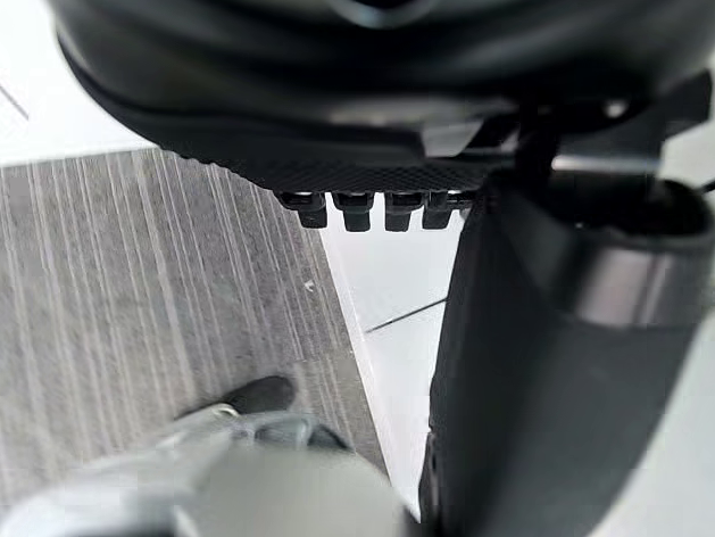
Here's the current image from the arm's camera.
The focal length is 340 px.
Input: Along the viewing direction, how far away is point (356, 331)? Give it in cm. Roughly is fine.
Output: 58 cm.
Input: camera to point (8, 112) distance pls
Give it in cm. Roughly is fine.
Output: It's 49 cm away.
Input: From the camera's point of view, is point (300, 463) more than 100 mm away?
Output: Nope
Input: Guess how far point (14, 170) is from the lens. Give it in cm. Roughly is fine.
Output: Point (14, 170) sits about 58 cm away.
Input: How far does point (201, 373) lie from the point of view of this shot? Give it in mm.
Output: I'd say 569 mm.
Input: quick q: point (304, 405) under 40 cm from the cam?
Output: Nope
